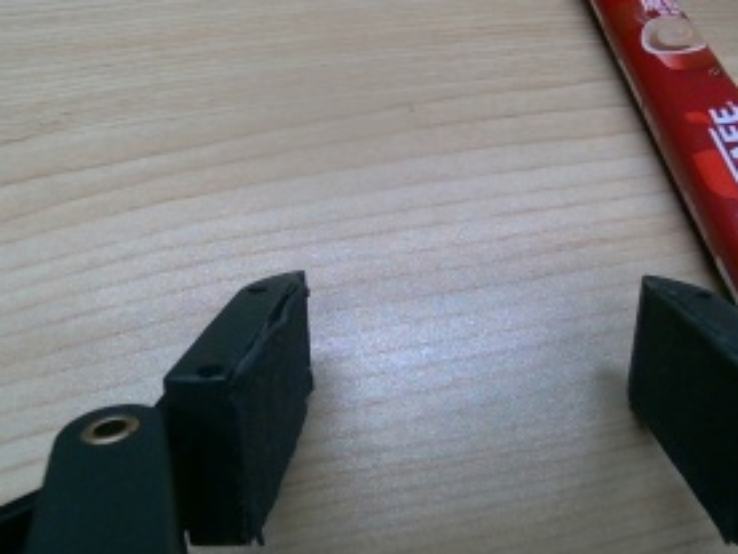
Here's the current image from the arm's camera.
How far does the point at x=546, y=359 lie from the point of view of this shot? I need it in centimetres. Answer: It's 10.9 cm away.
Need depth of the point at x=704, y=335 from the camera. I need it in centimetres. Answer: 7.1 cm from the camera.
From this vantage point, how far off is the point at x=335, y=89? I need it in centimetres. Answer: 14.9 cm.
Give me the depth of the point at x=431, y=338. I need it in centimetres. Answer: I'd estimate 11.3 cm.
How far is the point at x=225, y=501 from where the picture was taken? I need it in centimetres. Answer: Estimated at 7.0 cm.
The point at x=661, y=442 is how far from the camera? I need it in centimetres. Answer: Maybe 9.0 cm.
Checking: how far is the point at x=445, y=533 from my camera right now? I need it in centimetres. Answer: I'd say 9.5 cm.
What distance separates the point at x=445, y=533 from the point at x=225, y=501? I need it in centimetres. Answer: 4.2 cm
